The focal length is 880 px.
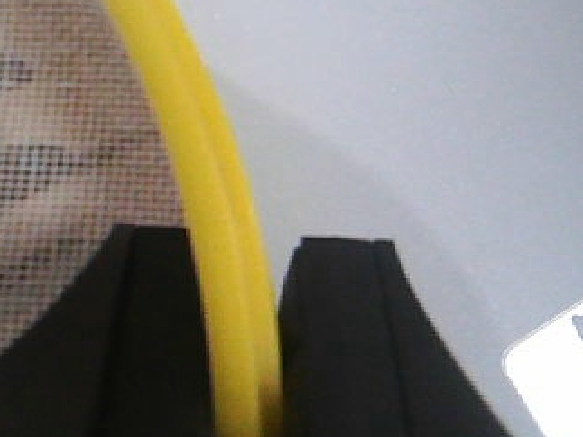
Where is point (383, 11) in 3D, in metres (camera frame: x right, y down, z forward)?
(0.023, -0.052, 0.221)

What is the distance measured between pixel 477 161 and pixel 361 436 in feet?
0.493

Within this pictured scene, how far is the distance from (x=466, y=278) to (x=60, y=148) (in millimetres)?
108

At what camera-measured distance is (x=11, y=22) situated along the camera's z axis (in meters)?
0.158

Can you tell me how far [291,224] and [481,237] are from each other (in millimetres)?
46

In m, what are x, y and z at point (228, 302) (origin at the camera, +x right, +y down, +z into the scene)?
(-0.007, 0.009, 0.093)

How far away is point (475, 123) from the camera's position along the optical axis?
22.2 centimetres

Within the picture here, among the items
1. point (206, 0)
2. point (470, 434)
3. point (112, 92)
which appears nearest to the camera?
point (470, 434)

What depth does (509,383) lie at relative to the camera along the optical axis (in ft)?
0.723

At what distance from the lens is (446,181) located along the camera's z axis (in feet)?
0.724

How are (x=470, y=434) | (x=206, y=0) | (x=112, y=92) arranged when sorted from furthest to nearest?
(x=206, y=0) > (x=112, y=92) > (x=470, y=434)

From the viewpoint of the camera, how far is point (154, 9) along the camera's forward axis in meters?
0.098

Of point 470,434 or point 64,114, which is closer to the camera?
point 470,434

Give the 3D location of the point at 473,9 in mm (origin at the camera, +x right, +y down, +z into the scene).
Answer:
(46, -53, 222)

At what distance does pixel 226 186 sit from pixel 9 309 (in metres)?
0.076

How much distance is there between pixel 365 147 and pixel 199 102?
0.413ft

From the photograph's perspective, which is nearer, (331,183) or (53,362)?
(53,362)

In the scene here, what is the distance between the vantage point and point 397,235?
220 millimetres

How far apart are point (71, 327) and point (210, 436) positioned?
0.019m

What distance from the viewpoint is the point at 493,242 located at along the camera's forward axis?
22.1 cm

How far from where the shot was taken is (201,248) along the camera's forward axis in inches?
3.76

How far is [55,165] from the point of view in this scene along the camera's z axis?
158 millimetres

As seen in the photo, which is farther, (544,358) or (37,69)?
(544,358)
